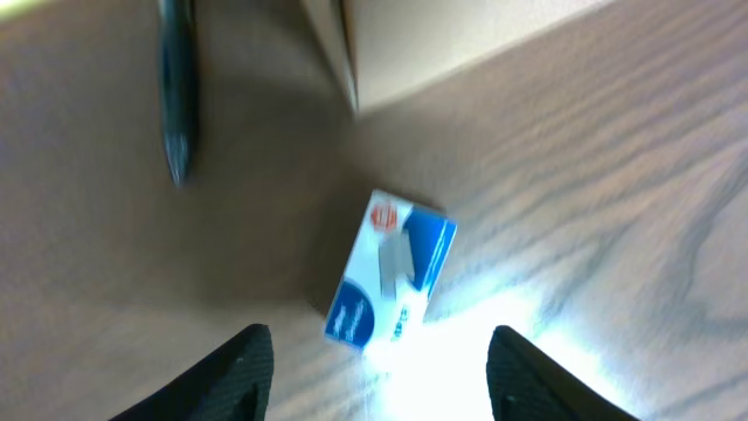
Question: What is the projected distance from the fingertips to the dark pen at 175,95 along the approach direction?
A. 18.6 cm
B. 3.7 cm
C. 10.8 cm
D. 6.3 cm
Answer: D

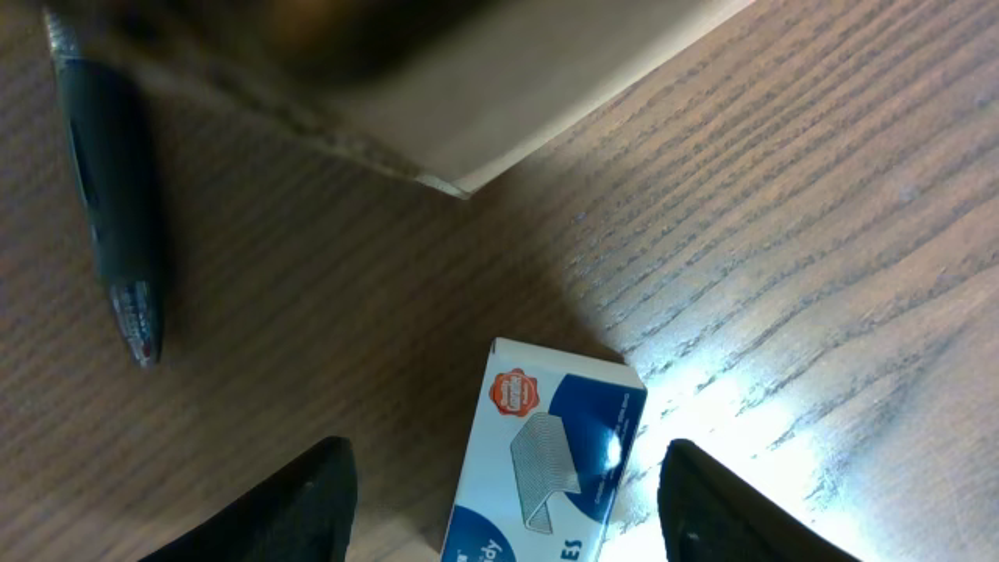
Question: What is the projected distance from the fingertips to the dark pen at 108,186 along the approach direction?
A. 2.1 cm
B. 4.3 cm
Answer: A

